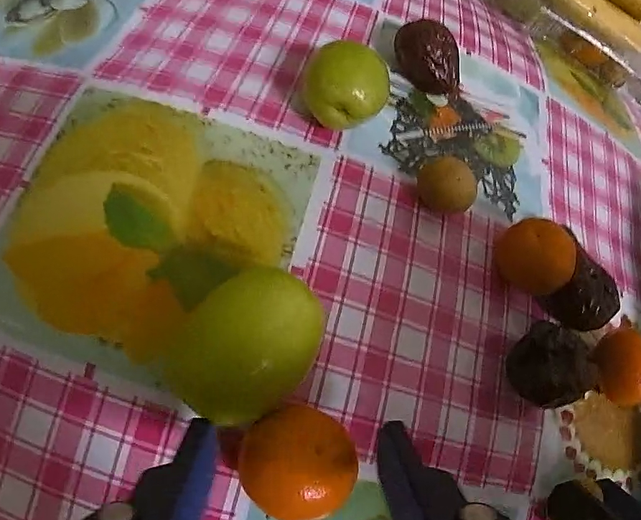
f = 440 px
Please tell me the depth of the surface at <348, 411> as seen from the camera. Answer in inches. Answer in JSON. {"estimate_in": 6}
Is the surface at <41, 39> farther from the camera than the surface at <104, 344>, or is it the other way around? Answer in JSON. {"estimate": "surface at <41, 39>"}
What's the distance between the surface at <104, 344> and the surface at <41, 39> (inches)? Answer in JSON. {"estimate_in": 7}
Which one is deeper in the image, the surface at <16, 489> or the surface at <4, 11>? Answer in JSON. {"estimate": "surface at <4, 11>"}
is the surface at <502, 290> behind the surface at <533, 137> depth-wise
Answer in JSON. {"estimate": false}
